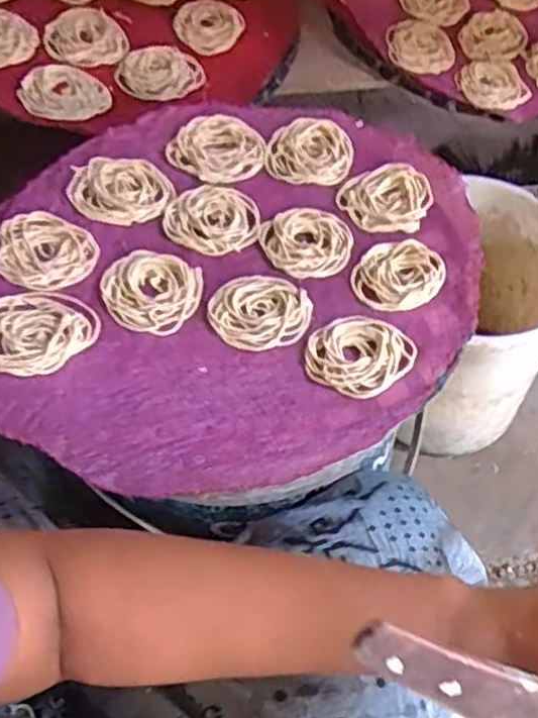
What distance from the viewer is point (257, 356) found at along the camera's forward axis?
51.8 centimetres

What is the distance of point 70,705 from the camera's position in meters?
0.527

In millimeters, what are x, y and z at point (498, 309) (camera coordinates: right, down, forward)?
(297, -61, 915)

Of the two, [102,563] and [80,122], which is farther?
[80,122]

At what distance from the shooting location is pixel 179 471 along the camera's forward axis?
447 millimetres

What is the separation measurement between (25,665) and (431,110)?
115.2cm

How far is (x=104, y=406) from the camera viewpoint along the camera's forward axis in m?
0.485

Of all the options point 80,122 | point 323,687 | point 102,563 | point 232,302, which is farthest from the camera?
point 80,122

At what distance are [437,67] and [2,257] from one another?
480 millimetres

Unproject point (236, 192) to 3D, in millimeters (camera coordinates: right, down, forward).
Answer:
(-19, -125, 619)

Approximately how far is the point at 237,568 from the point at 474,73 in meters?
0.627

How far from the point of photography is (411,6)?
82.0cm

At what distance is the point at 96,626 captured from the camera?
13.86 inches

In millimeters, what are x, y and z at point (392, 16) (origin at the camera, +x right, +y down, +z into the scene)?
(141, -356, 835)

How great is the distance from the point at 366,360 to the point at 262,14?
1.634ft

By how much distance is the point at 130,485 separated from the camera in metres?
0.445

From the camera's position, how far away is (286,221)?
1.963 ft

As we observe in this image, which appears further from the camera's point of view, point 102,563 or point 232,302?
point 232,302

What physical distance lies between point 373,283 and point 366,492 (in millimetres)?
157

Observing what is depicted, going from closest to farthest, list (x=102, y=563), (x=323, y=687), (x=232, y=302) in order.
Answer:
(x=102, y=563) → (x=323, y=687) → (x=232, y=302)

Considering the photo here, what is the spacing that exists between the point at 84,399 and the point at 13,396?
0.133 ft

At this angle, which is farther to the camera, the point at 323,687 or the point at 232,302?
the point at 232,302

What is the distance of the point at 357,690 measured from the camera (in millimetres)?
434
